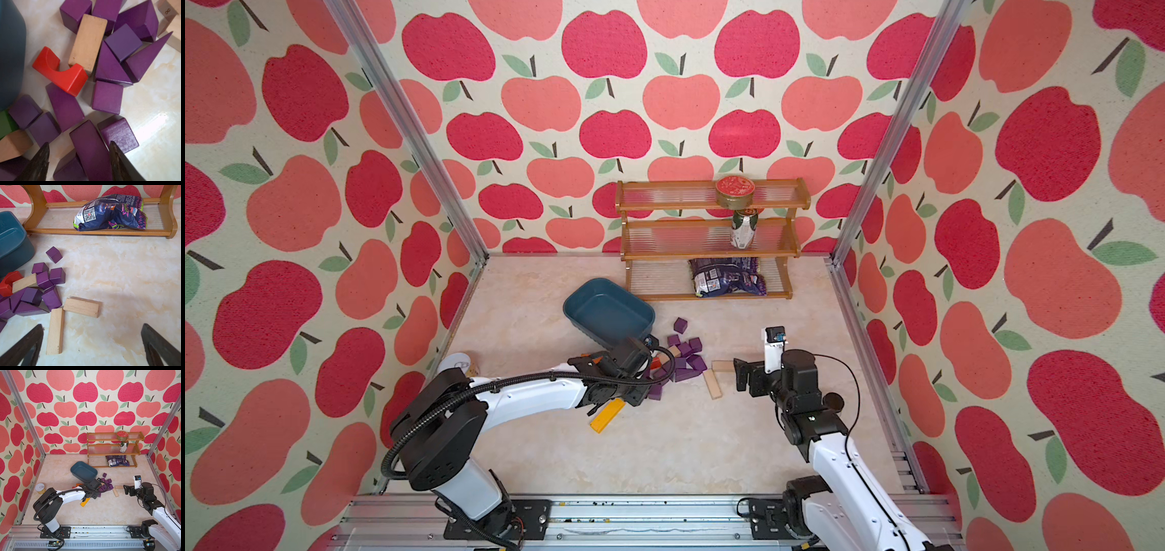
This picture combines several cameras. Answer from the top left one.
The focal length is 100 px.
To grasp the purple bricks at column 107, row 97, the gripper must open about 30 mm.
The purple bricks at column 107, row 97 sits 107 mm from the camera.
